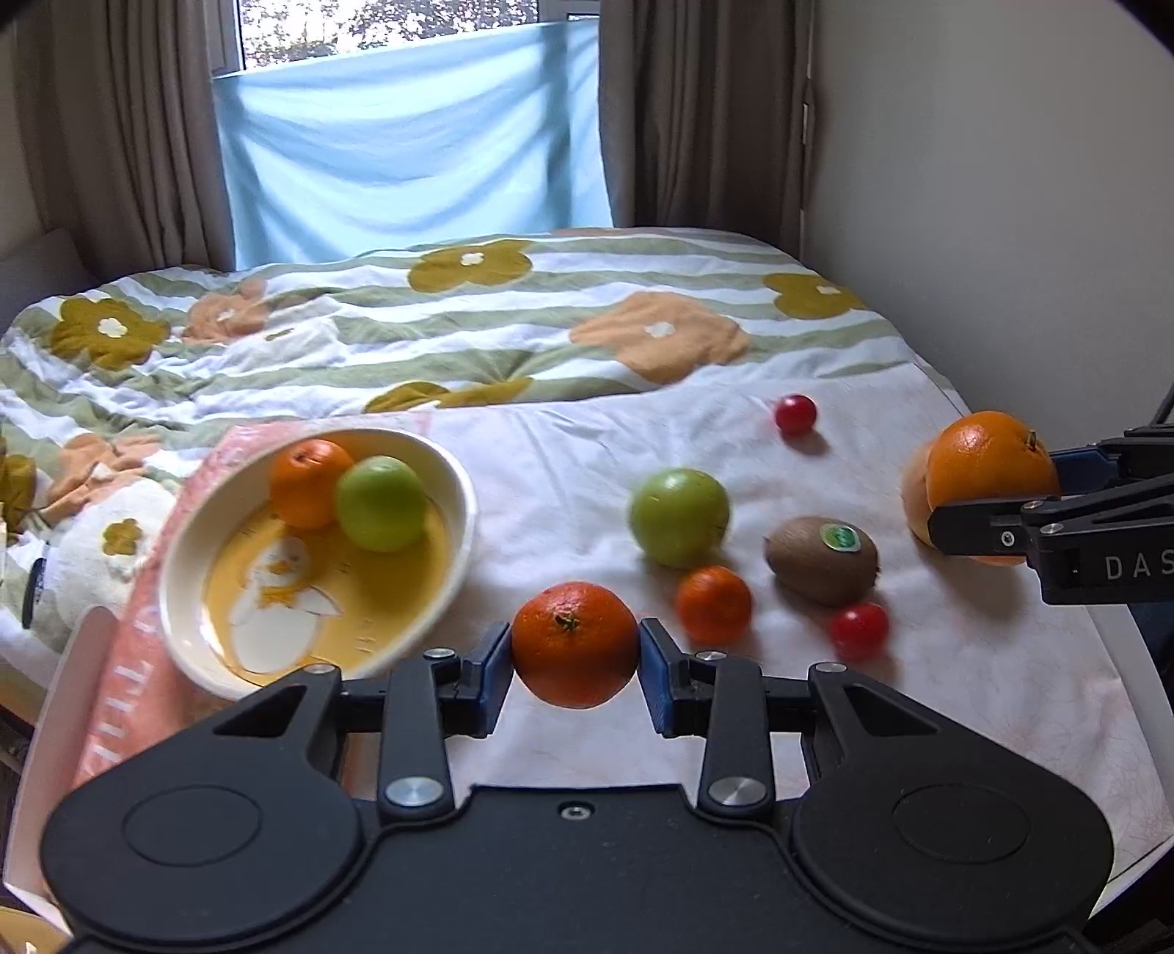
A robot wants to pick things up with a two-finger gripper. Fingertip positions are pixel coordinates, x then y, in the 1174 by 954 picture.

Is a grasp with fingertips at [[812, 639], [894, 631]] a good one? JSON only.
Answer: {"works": true}

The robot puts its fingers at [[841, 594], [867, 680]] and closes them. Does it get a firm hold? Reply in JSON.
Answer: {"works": false, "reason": "blocked"}

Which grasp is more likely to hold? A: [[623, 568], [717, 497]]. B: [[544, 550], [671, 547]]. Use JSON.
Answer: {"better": "A", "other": "finger_hits_object"}

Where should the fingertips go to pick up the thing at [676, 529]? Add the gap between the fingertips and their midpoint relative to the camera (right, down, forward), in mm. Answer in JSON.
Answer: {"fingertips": [[616, 533], [736, 531]], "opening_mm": 68, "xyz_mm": [56, 12, 296]}

